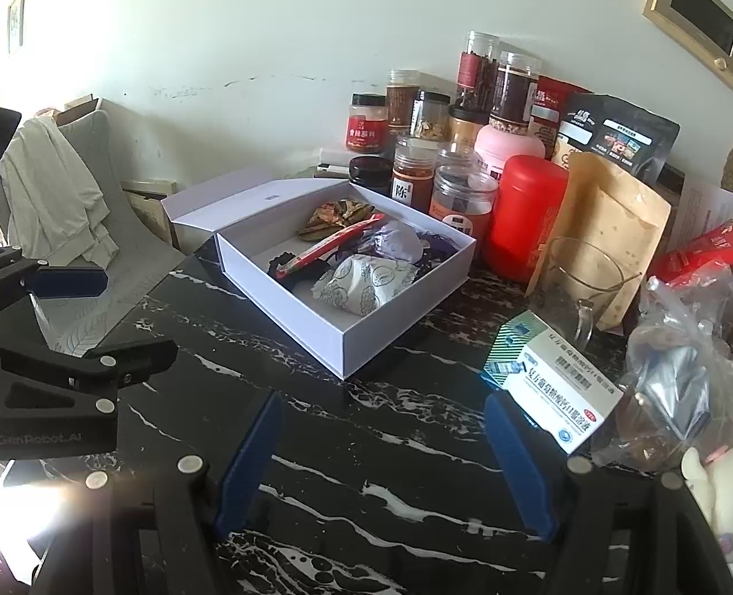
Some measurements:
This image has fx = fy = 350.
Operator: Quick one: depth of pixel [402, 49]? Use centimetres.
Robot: 51.6 centimetres
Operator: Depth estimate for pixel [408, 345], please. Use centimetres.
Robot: 35.5 centimetres
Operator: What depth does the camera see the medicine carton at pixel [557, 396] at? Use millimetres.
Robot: 246 millimetres
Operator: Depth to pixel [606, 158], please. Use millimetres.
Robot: 340 millimetres
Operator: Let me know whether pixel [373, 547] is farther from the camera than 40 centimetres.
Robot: no
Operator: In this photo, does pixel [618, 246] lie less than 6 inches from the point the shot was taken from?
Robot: no
